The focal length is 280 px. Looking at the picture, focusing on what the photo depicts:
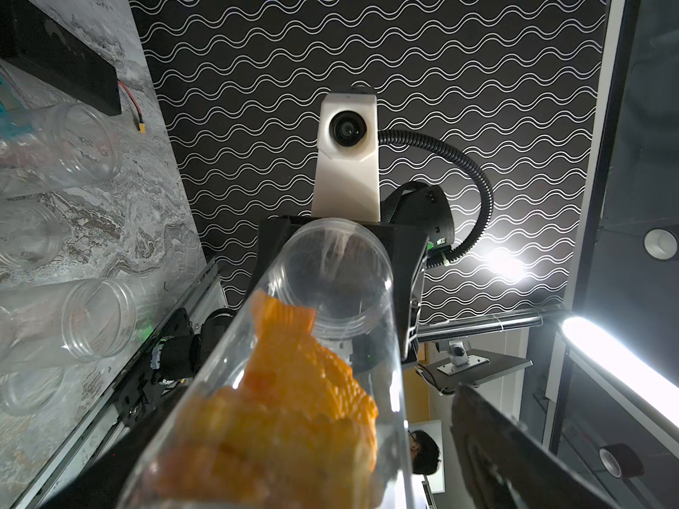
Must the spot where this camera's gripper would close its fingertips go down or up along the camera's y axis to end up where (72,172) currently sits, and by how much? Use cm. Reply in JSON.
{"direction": "up", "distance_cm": 11.1}

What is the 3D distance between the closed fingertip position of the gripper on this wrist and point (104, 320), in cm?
23.3

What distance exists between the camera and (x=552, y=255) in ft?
2.543

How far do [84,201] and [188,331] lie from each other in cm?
28.2

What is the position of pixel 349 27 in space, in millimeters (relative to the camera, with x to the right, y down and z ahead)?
(19, -441, 571)

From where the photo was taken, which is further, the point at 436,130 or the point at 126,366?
the point at 436,130

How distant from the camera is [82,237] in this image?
1.139 feet

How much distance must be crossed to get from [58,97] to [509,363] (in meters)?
0.977

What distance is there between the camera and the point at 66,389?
1.020 feet

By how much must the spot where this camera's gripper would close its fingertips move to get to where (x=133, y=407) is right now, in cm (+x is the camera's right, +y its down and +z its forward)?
(-28.8, 15.6, 30.1)

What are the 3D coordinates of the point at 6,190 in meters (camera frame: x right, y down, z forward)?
(-0.320, -0.057, 0.254)

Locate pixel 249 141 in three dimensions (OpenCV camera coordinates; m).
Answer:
(-0.208, -0.245, 0.635)

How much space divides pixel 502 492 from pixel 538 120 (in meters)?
0.774

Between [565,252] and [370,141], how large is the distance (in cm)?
82.4

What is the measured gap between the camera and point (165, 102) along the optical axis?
0.593 m

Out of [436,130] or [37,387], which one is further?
[436,130]

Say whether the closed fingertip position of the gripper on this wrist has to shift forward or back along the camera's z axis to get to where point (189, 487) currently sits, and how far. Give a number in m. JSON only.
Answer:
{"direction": "back", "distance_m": 0.043}

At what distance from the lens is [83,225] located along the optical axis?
35.3cm

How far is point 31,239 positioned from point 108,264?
0.347 ft

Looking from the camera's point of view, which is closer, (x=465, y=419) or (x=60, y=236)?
(x=465, y=419)

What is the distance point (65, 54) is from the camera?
1.038 feet

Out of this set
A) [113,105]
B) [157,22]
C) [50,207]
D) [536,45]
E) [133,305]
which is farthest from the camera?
[536,45]

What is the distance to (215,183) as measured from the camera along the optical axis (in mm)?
663

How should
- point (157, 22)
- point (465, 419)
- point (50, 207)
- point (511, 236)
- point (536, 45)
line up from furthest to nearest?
point (511, 236), point (536, 45), point (157, 22), point (50, 207), point (465, 419)

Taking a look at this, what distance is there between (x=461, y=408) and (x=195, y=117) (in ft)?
2.335

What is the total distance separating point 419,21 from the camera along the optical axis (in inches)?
22.65

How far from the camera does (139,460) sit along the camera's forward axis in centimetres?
6.4
